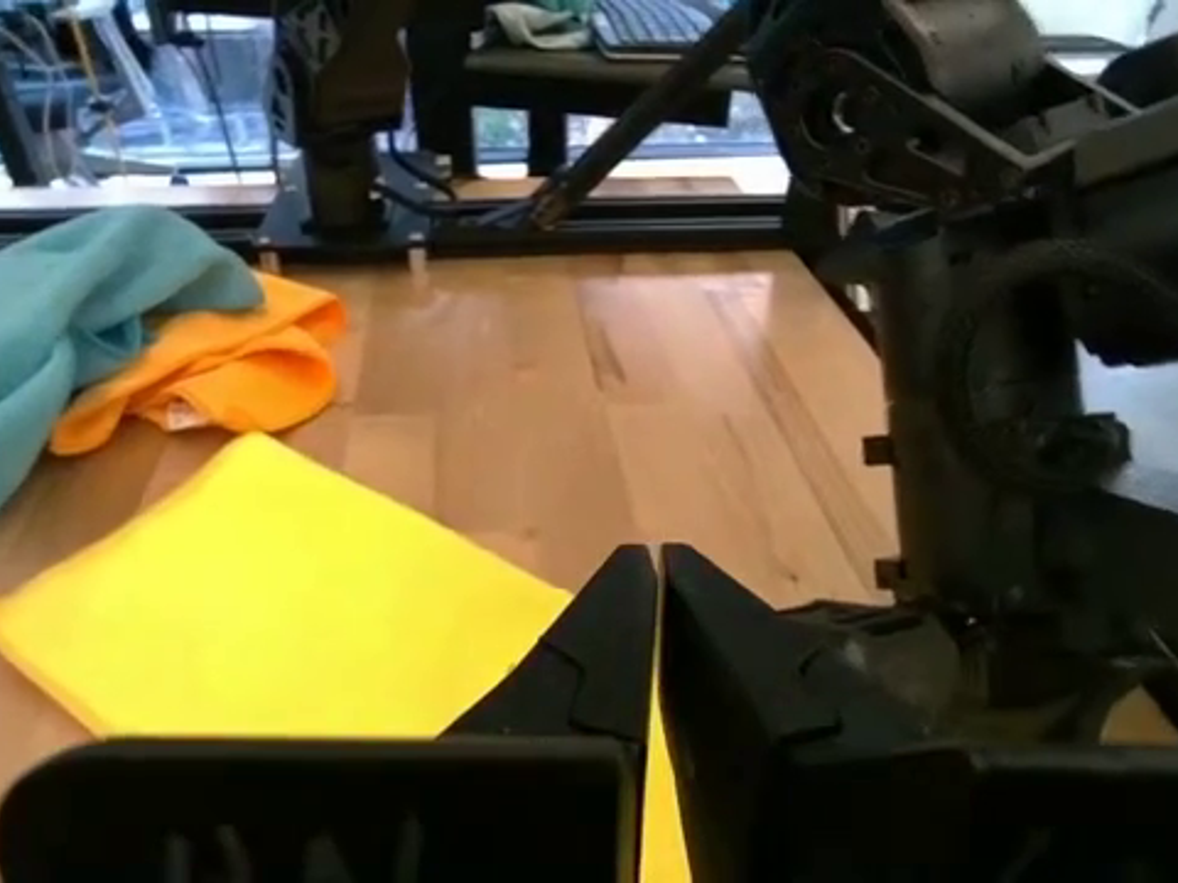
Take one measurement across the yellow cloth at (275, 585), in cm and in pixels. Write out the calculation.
Real span ≈ 22.7 cm
Endpoints: (30, 583), (558, 589)
Span in pixels = √((558 - 30)² + (589 - 583)²) = 528 px
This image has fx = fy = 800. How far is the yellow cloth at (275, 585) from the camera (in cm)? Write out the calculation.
Distance from the camera = focal length · real span / span in pixels = 800 · 22.7 / 528 = 34.4 cm
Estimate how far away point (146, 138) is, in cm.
266.4
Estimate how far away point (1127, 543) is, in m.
0.19
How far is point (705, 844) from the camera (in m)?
0.08
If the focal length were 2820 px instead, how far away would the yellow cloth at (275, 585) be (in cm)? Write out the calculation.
Distance from the camera = focal length · real span / span in pixels = 2820 · 22.7 / 528 = 121.2 cm
